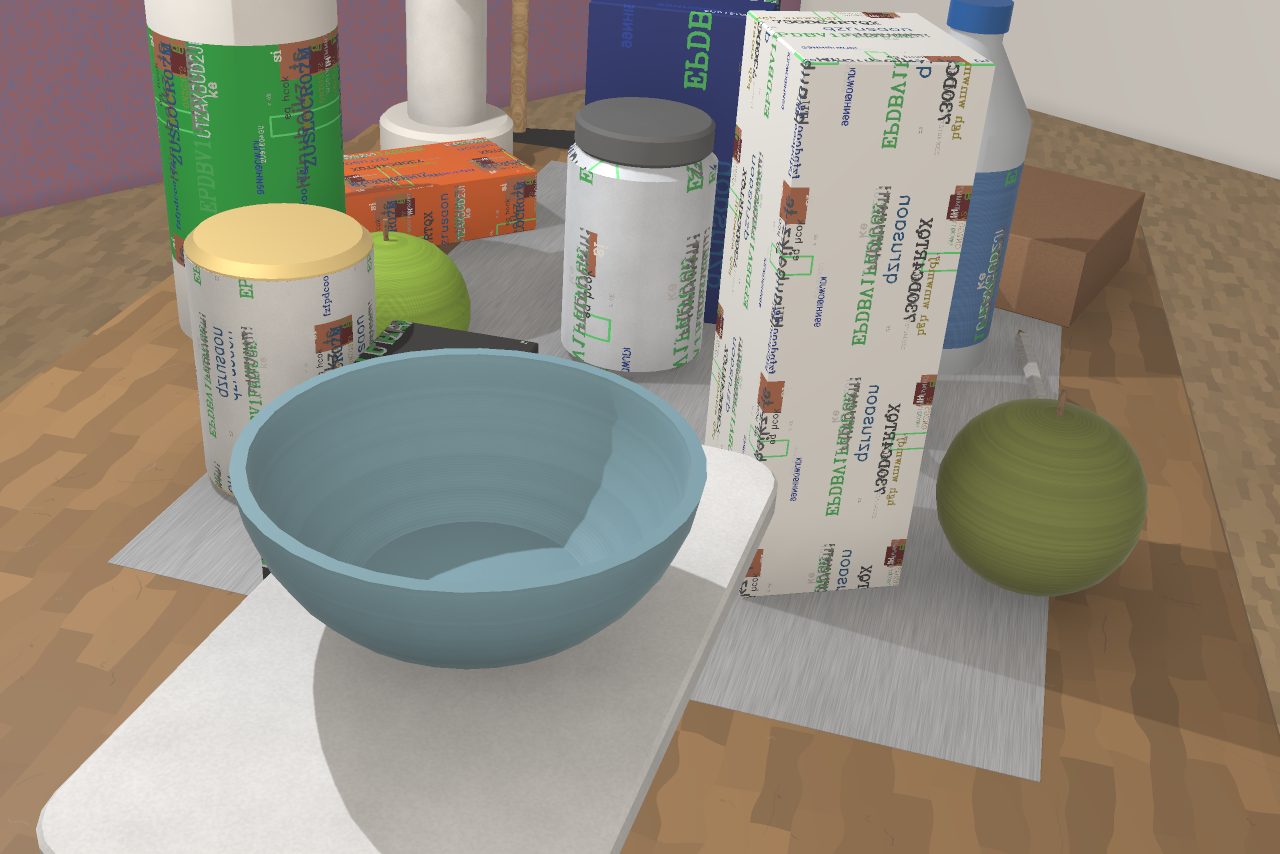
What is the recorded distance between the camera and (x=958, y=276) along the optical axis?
707mm

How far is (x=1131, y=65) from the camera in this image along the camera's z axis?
13.402 feet

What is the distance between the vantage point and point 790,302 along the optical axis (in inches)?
19.25

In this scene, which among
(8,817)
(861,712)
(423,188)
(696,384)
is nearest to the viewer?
(8,817)

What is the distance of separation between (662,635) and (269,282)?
0.991ft

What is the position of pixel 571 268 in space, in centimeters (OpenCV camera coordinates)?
(-3.4, -7.9, 69.5)

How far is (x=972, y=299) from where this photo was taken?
71.6 centimetres

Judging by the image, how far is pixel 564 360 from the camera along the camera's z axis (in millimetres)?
311

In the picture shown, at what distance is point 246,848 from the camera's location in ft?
0.752

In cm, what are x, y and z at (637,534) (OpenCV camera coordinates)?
(-0.1, 2.2, 29.2)

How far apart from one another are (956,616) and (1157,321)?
13.59 inches

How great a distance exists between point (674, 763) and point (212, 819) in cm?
25.2

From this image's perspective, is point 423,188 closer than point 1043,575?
No

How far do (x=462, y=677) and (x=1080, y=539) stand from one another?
1.055 feet

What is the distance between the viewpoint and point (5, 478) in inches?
23.35

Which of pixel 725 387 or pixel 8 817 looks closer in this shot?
pixel 8 817

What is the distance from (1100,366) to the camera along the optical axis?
2.480 ft
